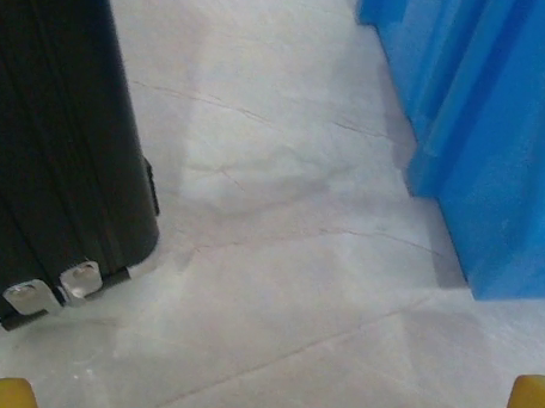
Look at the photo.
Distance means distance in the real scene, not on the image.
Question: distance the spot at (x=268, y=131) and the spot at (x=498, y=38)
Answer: 106 mm

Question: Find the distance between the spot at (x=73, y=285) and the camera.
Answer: 135 mm

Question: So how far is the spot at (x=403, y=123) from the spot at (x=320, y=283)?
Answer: 103 mm

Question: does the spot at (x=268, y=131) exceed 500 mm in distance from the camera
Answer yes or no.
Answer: no

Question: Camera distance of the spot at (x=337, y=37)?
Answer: 276 mm

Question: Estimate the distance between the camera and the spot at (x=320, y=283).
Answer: 169 mm

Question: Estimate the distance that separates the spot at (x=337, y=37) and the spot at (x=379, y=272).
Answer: 159 mm

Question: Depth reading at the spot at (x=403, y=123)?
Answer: 231 mm

